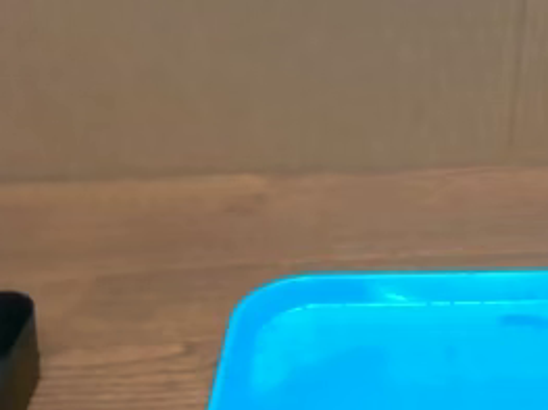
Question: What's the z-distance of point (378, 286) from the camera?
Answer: 41.4 centimeters

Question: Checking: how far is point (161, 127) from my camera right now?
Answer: 62.6 centimeters

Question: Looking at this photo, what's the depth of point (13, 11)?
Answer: 59.4 centimeters

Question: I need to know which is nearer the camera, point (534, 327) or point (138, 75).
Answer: point (534, 327)

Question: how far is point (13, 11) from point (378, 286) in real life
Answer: 38.7 centimeters

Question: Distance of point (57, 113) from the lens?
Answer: 62.9 centimeters

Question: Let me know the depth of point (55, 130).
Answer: 63.5 centimeters

